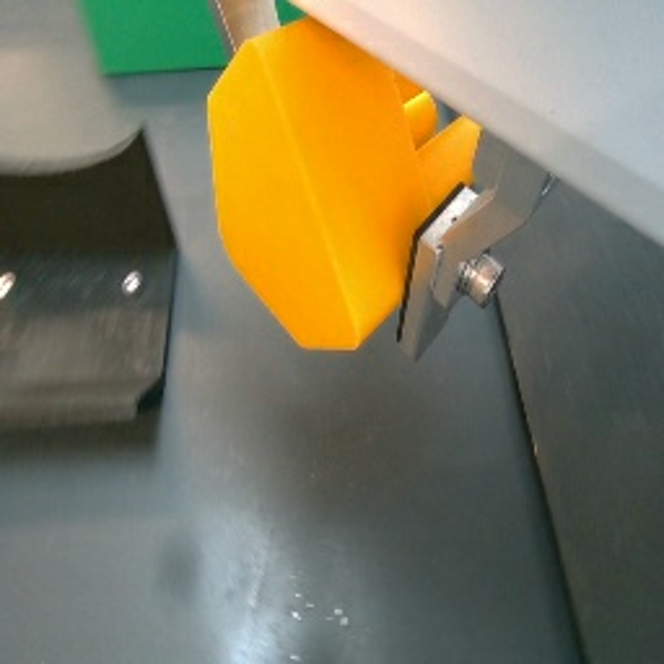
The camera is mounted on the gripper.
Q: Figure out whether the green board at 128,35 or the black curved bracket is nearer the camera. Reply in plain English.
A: From the camera's viewpoint, the closer of the black curved bracket and the green board at 128,35 is the black curved bracket.
